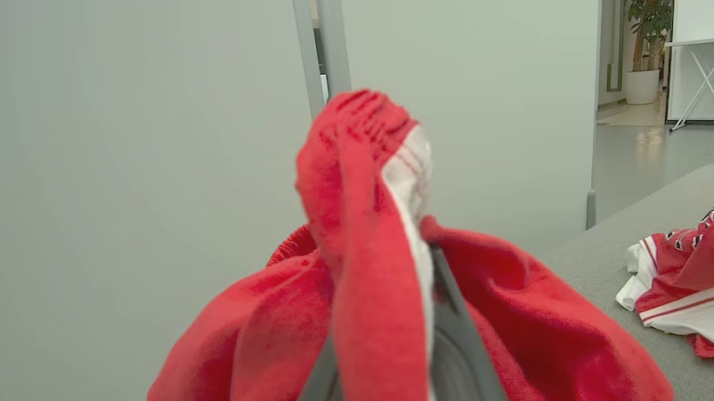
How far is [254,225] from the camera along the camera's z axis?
2.093 feet

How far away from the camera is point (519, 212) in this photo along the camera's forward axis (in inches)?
41.98

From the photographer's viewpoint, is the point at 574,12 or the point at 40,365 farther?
the point at 574,12

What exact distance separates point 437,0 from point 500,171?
15.68 inches

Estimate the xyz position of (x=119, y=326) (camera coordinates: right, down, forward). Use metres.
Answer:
(-0.288, 0.155, 0.540)

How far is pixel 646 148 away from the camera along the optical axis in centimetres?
290.5

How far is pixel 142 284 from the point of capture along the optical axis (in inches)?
21.75

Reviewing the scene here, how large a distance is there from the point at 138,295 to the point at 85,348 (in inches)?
3.17

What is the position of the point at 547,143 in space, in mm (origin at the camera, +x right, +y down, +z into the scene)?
(493, -148, 1106)

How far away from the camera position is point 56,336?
1.640 ft

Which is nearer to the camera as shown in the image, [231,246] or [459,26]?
[231,246]

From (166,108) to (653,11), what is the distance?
195.56 inches

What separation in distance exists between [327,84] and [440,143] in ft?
0.883

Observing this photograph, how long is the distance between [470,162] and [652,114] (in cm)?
426.6

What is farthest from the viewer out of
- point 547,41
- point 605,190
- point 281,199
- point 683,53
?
point 683,53

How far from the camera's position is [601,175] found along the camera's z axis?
238.4 centimetres

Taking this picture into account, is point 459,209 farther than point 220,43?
Yes

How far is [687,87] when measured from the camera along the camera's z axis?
319.6 centimetres

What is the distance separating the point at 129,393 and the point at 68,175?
0.920ft

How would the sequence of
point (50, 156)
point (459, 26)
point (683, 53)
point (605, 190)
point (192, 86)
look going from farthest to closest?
point (683, 53) → point (605, 190) → point (459, 26) → point (192, 86) → point (50, 156)

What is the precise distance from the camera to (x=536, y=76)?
1038 mm

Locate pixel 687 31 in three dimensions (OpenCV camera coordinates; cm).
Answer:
(247.6, -127.7, 310.7)

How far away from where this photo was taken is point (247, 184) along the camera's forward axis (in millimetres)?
626
